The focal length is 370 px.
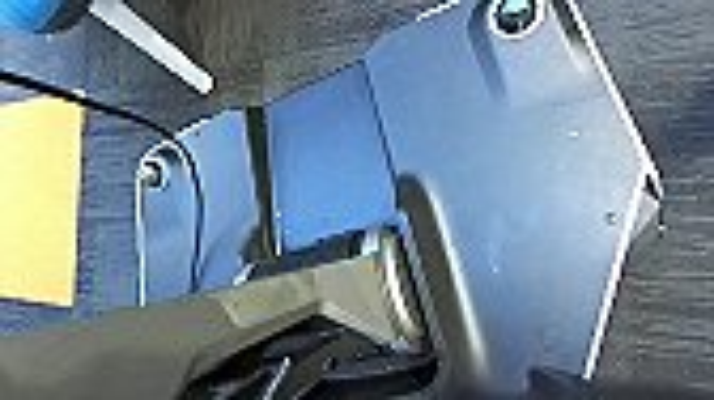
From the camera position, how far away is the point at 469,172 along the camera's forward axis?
0.41 meters

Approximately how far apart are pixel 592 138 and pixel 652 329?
37.6 centimetres

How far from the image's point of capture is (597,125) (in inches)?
14.31

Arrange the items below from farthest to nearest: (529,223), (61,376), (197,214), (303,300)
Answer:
(197,214) → (529,223) → (303,300) → (61,376)

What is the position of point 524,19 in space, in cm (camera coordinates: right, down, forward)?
(19.1, -19.7, 39.6)

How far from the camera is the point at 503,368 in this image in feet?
1.20

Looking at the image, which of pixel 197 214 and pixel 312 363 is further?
pixel 197 214

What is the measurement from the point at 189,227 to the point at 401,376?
0.36 meters

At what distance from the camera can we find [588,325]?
13.46 inches

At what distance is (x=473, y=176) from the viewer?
1.325 ft

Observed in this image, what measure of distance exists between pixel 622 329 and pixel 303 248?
51.3 centimetres

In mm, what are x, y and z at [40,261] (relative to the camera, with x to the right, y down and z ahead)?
(-904, 172, 1086)

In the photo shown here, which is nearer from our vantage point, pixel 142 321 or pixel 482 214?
pixel 142 321

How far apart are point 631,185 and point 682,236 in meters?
0.31

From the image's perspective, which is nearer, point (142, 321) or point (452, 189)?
point (142, 321)

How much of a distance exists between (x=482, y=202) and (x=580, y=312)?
137mm

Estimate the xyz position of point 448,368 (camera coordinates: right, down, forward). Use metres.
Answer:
(0.100, 0.163, 0.365)

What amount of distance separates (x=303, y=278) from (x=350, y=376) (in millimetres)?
270

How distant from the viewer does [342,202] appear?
0.49 metres

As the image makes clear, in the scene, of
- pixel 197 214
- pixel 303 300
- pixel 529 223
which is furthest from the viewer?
pixel 197 214

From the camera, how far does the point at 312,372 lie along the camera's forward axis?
24.4 cm

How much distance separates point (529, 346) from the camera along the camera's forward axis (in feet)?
1.18

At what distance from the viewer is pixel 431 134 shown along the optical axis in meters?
0.43
